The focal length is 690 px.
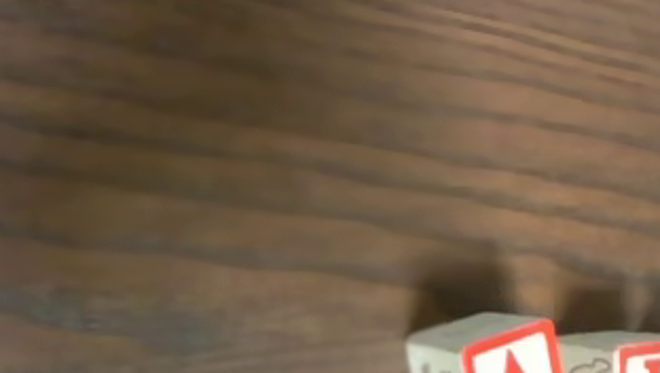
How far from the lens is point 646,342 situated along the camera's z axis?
0.608 feet

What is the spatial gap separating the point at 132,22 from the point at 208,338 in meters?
0.08

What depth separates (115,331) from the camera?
0.540 feet

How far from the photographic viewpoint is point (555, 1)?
22.3cm

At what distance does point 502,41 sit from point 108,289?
133 millimetres

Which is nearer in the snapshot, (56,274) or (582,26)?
(56,274)

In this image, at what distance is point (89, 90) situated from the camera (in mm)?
169

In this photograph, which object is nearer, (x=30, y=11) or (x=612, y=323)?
(x=30, y=11)

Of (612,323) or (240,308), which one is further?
(612,323)

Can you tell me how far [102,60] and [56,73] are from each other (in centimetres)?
1.0

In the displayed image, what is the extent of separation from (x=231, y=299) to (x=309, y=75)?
2.44 inches

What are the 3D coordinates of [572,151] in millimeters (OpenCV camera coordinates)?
(80, -12, 219)

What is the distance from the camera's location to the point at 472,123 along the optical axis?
206 mm

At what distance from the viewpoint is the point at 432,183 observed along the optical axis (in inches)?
7.83

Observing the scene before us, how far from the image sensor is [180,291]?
0.560 feet

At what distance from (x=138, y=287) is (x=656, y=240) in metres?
0.17

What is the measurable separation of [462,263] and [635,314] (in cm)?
7.4

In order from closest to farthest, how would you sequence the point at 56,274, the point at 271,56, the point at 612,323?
the point at 56,274, the point at 271,56, the point at 612,323

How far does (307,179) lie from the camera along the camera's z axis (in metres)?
0.18

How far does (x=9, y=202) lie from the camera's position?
0.16m

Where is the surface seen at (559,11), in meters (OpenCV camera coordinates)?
(0.076, -0.058, 0.223)

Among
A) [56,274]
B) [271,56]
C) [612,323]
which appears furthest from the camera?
[612,323]

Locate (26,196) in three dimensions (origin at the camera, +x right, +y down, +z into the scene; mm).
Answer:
(-64, 3, 162)
